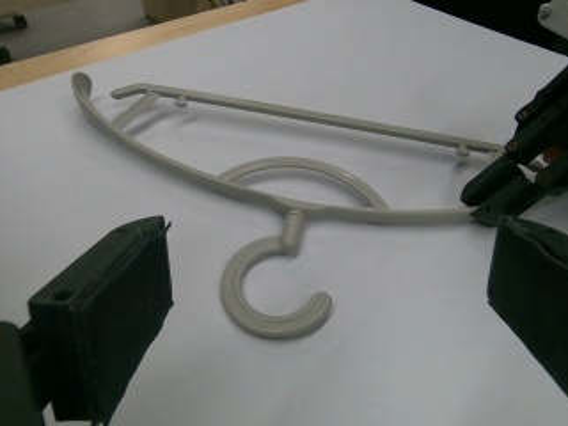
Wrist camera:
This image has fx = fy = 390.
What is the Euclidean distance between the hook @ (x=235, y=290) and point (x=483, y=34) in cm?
Somewhere around 47.5 cm.
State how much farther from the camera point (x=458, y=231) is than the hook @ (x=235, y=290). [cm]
4.0 cm.
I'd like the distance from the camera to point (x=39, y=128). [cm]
It's about 31.2 cm away.
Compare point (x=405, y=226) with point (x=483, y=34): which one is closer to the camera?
Closer: point (x=405, y=226)
